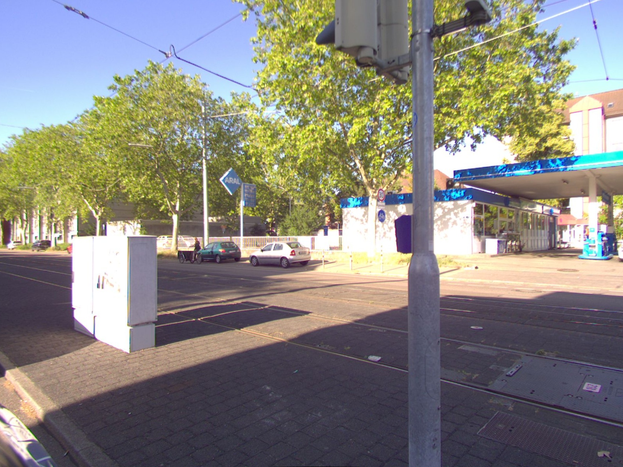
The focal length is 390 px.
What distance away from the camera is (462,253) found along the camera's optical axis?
75.1 feet

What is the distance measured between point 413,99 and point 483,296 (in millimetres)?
8156

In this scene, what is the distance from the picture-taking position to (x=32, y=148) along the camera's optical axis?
48.8 m

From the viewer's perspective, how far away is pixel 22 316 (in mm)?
7214

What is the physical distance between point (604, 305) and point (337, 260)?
16936mm

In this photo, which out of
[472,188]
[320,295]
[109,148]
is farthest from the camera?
[109,148]

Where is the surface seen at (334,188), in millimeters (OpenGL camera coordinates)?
(3747, 7037, -62749)

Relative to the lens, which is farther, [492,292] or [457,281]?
[457,281]

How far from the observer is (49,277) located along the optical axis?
15015mm

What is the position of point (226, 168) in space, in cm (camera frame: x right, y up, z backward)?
(-817, 609, -3751)

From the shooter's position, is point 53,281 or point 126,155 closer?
point 53,281

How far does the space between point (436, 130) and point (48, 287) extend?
42.7 feet

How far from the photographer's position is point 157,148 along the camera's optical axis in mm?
31201

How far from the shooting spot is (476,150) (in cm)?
2038

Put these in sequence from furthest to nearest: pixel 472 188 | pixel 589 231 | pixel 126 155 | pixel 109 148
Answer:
1. pixel 589 231
2. pixel 109 148
3. pixel 126 155
4. pixel 472 188

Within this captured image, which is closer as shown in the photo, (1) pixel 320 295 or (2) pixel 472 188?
(1) pixel 320 295

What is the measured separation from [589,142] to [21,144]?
240ft

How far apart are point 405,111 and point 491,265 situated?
18.5 metres

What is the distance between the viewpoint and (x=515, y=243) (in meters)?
25.5

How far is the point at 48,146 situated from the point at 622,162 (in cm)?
4654

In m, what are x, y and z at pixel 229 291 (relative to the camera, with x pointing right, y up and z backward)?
(-2.15, -1.48, -10.21)

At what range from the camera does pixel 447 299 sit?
338 inches

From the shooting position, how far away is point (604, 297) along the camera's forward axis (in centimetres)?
911
